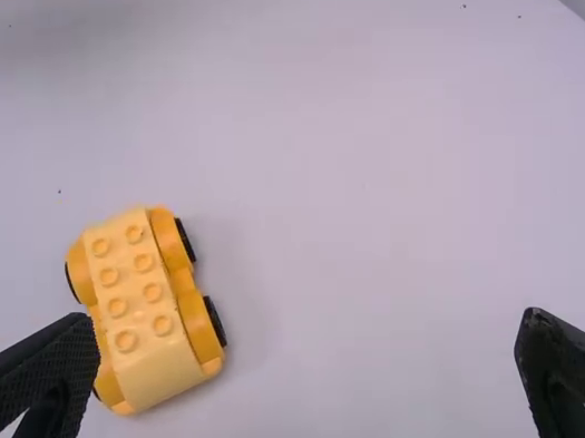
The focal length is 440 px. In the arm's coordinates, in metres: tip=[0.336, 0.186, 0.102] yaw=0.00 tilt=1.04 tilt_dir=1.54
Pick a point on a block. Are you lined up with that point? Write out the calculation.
Block: at (161, 340)
Where the gripper would land if lowered straight down: (291, 407)
Error right in the image ≈ -0.057 m
Error up in the image ≈ 0.021 m
Image right, in the arm's axes = (cos(yaw), sin(yaw)) = (cos(0.00), sin(0.00)) = (1.000, 0.000)
Image up, in the arm's axes = (-sin(yaw), cos(yaw)) = (0.000, 1.000)
Move = error right × image right + error up × image up = -0.057 × (1.000, 0.000) + 0.021 × (0.000, 1.000) = (-0.057, 0.021) m
Target = tip + move = (0.336, 0.186) + (-0.057, 0.021) = (0.279, 0.207) m
Distance to move = √((-0.057)² + 0.021²) = 0.061 m
Lined up (within 0.02 m)? 0.061 ≥ 0.02, so no
